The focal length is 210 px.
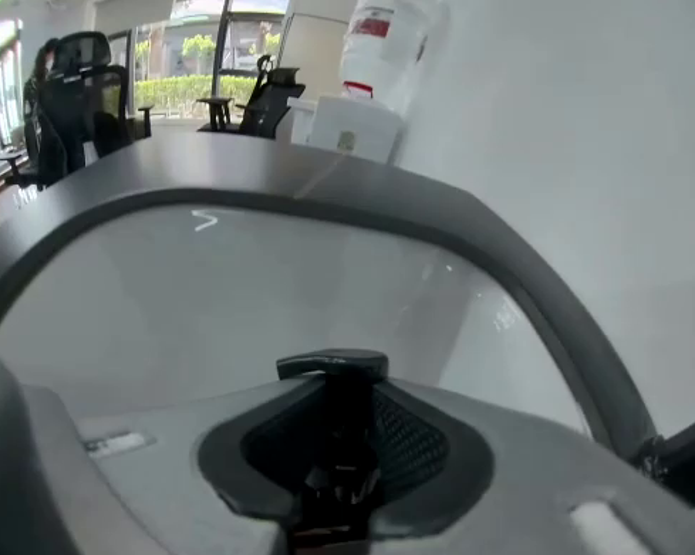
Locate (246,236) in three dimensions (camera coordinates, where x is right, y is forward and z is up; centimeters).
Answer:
(-6.6, 13.1, 2.7)

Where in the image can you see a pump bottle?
[334, 392]

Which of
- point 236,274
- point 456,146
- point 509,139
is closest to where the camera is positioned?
point 236,274

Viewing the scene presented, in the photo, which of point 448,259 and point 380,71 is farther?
point 380,71

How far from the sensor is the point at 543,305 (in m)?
0.12

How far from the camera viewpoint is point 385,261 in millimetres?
154

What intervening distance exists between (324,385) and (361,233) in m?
0.10

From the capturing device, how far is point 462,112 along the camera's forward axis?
33.4cm

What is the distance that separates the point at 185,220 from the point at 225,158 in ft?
0.31

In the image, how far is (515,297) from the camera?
0.14m

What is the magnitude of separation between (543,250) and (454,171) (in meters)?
0.25

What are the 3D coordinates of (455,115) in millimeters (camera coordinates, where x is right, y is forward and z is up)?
(229, 356, 342)

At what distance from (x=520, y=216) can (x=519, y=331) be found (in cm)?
18.7

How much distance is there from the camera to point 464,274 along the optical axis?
0.524 feet

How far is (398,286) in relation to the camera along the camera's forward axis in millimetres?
158

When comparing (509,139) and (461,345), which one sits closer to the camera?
(461,345)

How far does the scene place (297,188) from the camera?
0.15 meters

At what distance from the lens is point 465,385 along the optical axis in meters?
0.15
